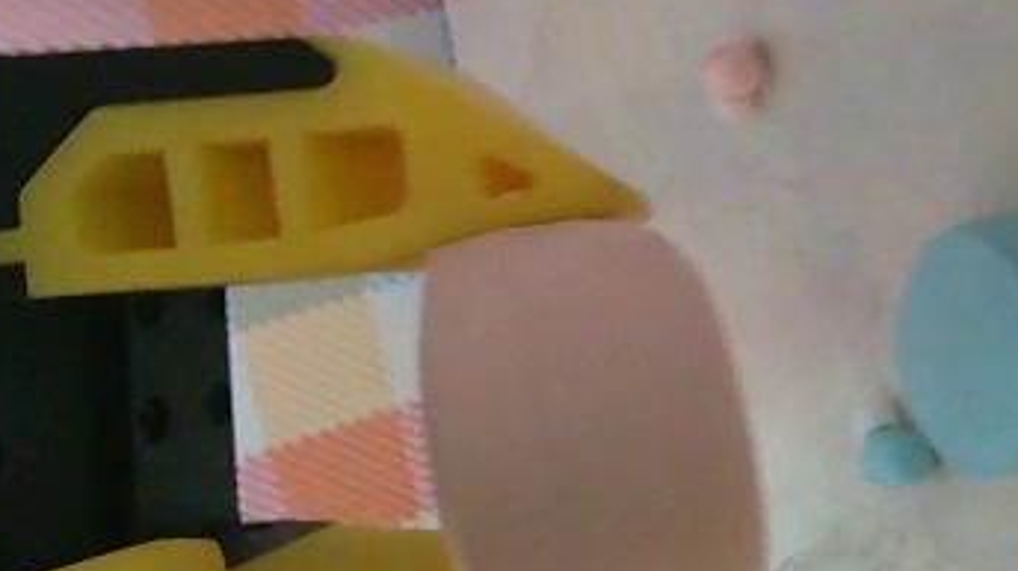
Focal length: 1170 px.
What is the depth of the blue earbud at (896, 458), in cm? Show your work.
Real size ≈ 1.7 cm
Edges: (873, 425), (914, 482)
Size in the image = √((914 - 873)² + (482 - 425)²) = 70 px
Depth = focal length × real size / size in the image = 1170 × 1.7 / 70 = 28.4 cm
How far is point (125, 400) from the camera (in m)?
0.15
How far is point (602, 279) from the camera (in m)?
0.10
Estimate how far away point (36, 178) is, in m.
0.12
